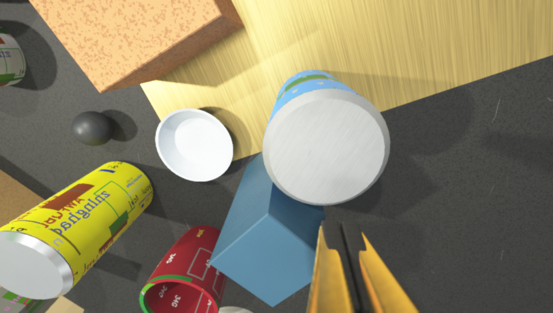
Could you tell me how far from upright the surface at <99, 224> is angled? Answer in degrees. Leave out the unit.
0
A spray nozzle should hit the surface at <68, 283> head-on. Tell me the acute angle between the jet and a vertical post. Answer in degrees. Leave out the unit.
45
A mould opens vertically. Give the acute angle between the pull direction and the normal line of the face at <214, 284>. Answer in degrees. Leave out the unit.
89
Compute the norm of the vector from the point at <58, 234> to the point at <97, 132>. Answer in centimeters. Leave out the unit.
9.6
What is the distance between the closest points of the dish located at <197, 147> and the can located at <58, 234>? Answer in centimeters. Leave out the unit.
4.0
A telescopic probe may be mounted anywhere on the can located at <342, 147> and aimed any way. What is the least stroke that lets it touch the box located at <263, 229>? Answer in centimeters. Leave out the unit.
0.7
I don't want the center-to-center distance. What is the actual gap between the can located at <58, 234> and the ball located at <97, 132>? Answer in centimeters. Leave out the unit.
2.4
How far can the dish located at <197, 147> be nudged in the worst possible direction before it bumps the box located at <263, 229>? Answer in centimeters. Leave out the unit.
1.7
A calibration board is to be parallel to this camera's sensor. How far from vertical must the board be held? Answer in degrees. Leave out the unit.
66
